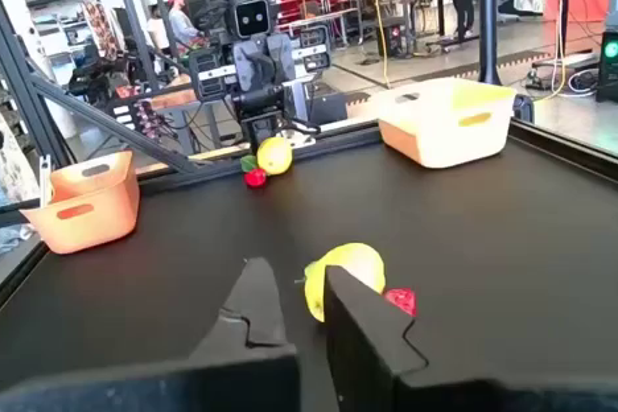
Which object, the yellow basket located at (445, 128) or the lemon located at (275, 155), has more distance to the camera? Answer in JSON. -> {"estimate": "lemon"}
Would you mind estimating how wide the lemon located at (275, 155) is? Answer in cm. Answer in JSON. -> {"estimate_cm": 5.3}
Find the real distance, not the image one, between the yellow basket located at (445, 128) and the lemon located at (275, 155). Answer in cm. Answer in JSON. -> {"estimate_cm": 25.3}
